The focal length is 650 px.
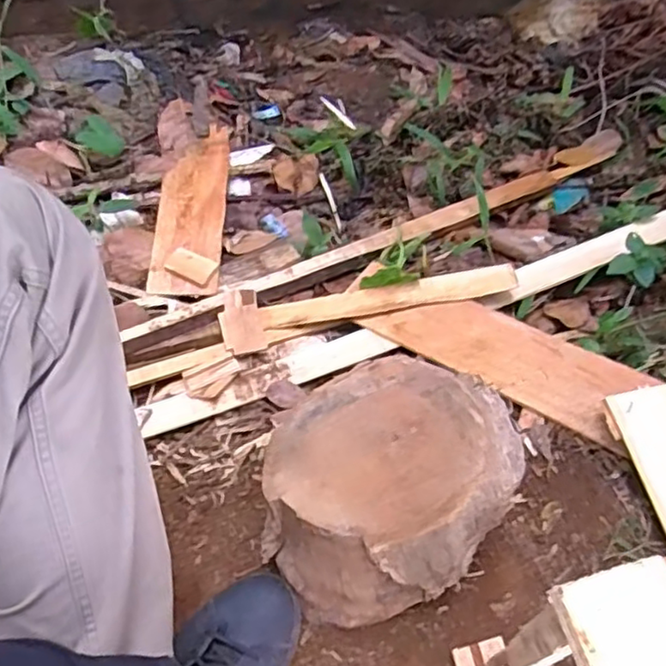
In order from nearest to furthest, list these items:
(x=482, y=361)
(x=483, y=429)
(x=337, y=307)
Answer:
(x=483, y=429)
(x=482, y=361)
(x=337, y=307)

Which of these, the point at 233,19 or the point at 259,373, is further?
the point at 233,19

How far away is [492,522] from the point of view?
562 mm

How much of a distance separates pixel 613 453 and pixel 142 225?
2.506 ft

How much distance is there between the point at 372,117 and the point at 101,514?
1.003m

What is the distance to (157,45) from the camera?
1304 millimetres

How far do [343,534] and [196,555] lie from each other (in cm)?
22.4

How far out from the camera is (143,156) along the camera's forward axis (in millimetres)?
1113

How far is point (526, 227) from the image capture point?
3.536 ft

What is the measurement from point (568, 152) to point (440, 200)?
0.296 meters

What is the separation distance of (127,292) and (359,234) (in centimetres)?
38.7

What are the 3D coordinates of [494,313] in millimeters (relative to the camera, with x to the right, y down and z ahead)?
(219, -26, 880)

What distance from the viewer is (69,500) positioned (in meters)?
0.410

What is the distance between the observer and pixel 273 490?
54.1 cm

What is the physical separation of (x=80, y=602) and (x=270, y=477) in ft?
0.586

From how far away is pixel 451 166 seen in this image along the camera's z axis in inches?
46.08

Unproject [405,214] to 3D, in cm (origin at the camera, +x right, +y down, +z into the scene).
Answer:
(12.3, -20.0, 110.4)

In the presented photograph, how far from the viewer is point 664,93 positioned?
123.9 centimetres

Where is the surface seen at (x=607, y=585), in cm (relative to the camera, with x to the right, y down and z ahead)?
(13.2, 12.2, 31.3)

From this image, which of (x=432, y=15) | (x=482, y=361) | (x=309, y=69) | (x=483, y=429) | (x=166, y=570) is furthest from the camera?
(x=432, y=15)

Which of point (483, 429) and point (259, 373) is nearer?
point (483, 429)

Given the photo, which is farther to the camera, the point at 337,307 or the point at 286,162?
the point at 286,162

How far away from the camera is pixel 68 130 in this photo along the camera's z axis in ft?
3.594
